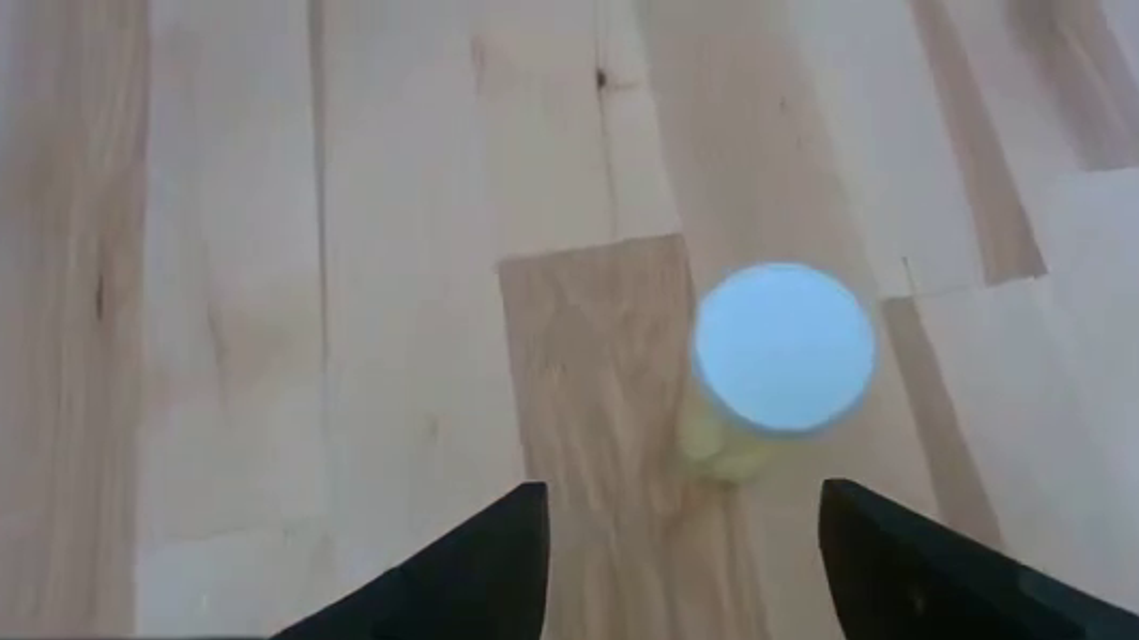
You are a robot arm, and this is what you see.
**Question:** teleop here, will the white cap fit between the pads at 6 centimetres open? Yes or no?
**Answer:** yes

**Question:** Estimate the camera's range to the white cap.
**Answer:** Roughly 10.2 centimetres.

